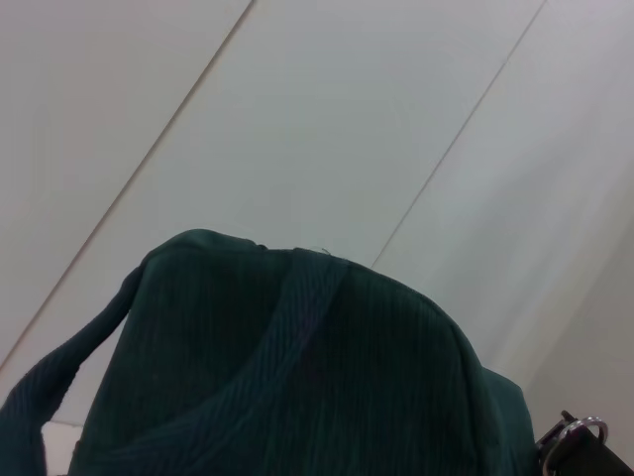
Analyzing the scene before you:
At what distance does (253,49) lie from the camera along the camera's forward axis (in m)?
0.46

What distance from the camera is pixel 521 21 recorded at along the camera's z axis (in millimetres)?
720

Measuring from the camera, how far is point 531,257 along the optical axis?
1088 millimetres

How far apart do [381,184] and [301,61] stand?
0.20 metres

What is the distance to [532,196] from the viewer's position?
97.1 centimetres

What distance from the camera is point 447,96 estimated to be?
0.68 m

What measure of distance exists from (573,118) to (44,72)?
0.82 meters

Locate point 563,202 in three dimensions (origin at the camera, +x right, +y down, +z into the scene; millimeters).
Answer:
(449, -68, 1082)

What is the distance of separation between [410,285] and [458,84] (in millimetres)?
269

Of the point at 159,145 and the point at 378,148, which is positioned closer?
the point at 159,145

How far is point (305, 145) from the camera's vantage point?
547 mm

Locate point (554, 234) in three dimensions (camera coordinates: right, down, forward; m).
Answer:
(0.449, -0.012, 1.122)

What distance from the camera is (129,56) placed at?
0.40 metres

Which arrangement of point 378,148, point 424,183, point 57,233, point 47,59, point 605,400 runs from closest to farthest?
point 47,59 < point 57,233 < point 378,148 < point 424,183 < point 605,400

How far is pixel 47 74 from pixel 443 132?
0.46 m

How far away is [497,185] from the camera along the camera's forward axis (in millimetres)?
865

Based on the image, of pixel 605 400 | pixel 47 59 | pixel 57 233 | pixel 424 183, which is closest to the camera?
pixel 47 59

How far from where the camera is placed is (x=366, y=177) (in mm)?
633

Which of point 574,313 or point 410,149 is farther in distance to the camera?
point 574,313

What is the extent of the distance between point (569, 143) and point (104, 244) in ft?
2.62

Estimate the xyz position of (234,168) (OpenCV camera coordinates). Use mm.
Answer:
(-63, -60, 499)

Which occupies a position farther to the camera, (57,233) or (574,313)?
(574,313)

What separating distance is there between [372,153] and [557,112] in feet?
1.37
